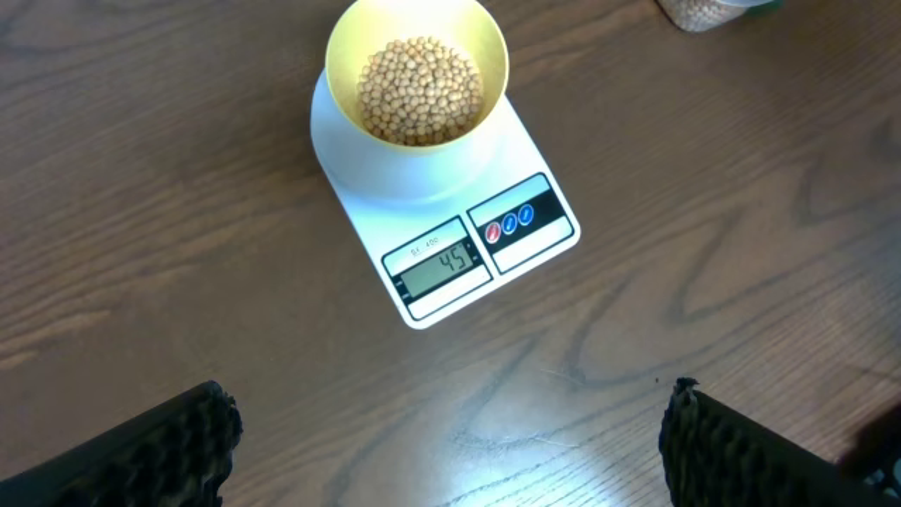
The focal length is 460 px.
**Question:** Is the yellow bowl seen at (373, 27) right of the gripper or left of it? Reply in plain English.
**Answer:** The side of the gripper that the yellow bowl seen at (373, 27) is on is the left.

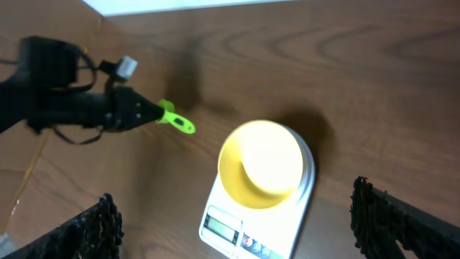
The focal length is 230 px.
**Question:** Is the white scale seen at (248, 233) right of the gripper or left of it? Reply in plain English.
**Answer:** The side of the gripper that the white scale seen at (248, 233) is on is the right.

